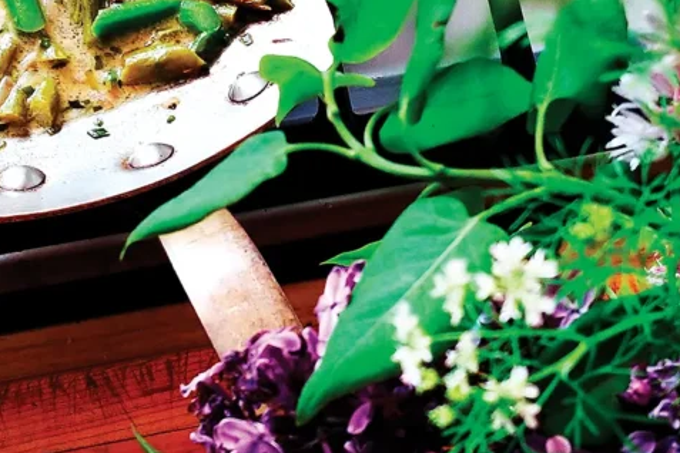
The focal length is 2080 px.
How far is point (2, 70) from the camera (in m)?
0.79
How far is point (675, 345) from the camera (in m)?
0.49
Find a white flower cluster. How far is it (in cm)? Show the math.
Location: (462, 359)
Edges: (439, 428), (519, 237)
Span in the image = sqrt((519 - 439)^2 + (428 - 237)^2) = 207 px
True span ≈ 4.6 cm
Distance from the camera = focal length * true span / span in the image = 2080 * 4.6 / 207 = 46.2 cm
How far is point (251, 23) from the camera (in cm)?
80.9
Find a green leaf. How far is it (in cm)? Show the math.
Location: (388, 287)
Edges: (300, 419), (464, 205)
Span in the image = sqrt((464 - 300)^2 + (419 - 205)^2) = 270 px
True span ≈ 6.2 cm
Distance from the camera = focal length * true span / span in the image = 2080 * 6.2 / 270 = 47.8 cm
